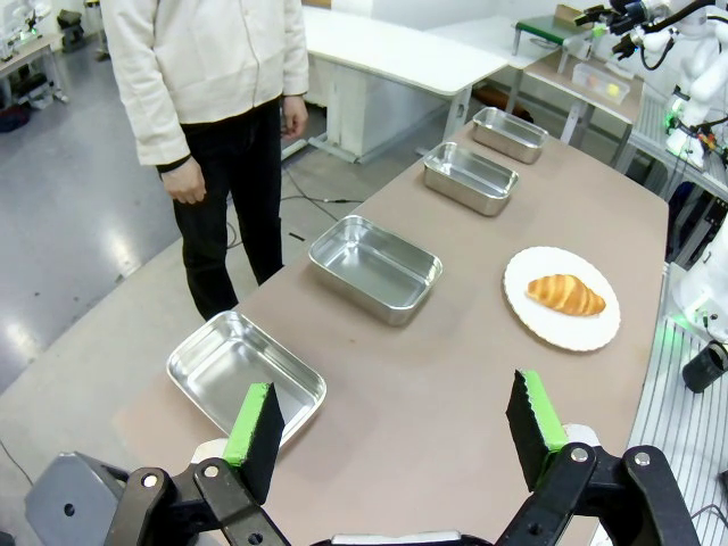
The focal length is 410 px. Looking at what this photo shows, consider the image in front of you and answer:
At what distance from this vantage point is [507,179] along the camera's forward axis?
2.690 feet

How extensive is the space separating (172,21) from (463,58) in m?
1.21

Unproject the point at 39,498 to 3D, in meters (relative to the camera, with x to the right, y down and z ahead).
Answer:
(-0.815, 0.552, 0.692)

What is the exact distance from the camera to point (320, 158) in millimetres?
2435

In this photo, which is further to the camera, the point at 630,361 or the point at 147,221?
the point at 147,221

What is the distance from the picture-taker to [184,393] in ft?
1.50

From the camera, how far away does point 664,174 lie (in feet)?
5.81

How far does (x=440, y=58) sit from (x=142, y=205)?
1727 millimetres

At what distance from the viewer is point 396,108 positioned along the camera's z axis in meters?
2.40

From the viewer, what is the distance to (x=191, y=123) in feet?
2.50

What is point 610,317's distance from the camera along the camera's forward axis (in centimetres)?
62.2

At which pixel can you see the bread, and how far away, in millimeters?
(567, 295), 614 millimeters

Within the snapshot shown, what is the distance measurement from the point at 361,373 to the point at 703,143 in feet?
5.82

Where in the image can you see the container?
[243, 378]

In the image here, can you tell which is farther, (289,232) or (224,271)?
(289,232)

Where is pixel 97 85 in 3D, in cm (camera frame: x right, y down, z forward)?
(-266.8, -193.5, 320.3)

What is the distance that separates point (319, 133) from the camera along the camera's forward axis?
2602mm

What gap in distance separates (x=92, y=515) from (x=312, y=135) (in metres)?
2.42
